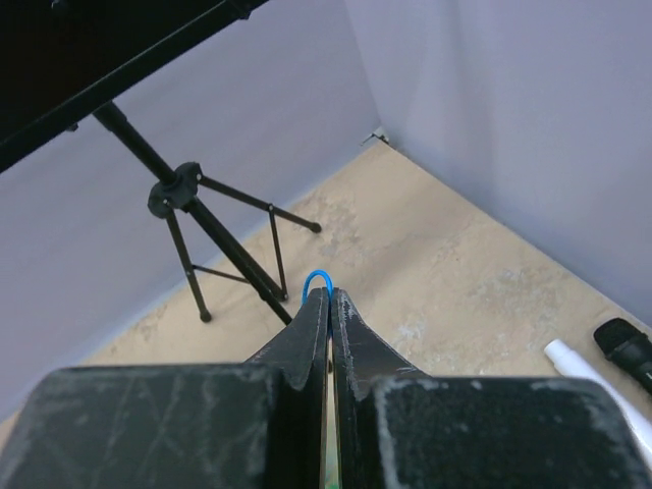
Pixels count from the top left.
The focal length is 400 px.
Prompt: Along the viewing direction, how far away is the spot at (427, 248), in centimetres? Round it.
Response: 64 centimetres

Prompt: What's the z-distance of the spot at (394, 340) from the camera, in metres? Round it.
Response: 0.57 metres

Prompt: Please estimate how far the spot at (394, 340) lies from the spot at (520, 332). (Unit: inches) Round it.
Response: 7 inches

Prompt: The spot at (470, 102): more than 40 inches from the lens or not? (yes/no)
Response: no

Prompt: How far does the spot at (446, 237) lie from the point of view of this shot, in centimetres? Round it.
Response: 64 centimetres

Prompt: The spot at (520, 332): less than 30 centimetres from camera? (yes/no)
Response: no

